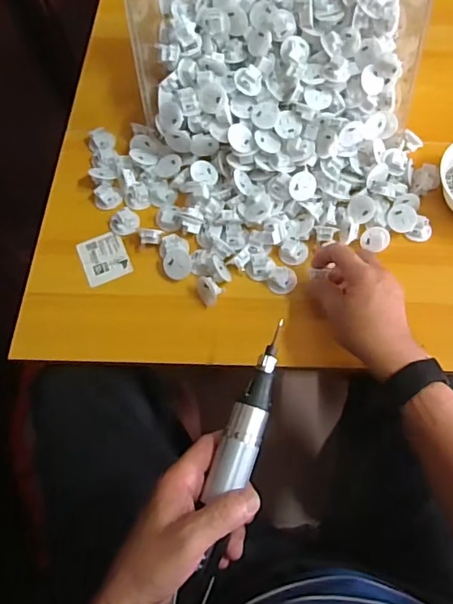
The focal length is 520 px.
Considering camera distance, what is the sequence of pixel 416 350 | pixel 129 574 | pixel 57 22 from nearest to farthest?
1. pixel 129 574
2. pixel 416 350
3. pixel 57 22

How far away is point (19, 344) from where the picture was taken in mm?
567

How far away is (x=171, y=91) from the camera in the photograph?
59.2 cm

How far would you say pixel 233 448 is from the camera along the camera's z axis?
0.429 metres

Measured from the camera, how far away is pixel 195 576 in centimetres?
41.2

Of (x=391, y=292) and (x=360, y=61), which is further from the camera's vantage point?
(x=360, y=61)

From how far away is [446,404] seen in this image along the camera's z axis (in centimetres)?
41.5

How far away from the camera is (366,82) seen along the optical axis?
1.863 ft

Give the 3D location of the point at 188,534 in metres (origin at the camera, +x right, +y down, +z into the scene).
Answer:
(-0.024, 0.162, 0.381)

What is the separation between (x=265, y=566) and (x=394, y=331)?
0.265m

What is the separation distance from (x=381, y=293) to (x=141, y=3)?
1.383ft

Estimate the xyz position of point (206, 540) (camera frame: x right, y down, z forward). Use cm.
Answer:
(-1.2, 16.8, 38.2)

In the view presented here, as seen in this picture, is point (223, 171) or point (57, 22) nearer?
point (223, 171)

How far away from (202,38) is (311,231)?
0.836ft

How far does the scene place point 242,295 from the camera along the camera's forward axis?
1.880 ft

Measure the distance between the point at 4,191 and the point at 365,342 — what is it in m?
0.556

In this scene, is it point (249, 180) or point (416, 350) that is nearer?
point (416, 350)

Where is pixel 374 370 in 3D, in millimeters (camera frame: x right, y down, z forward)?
(135, 61, 462)

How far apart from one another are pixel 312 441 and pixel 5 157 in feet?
2.284

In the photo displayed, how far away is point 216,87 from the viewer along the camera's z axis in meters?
0.575

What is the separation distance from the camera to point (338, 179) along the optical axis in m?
0.586

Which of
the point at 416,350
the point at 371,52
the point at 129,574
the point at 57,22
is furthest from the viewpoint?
the point at 57,22
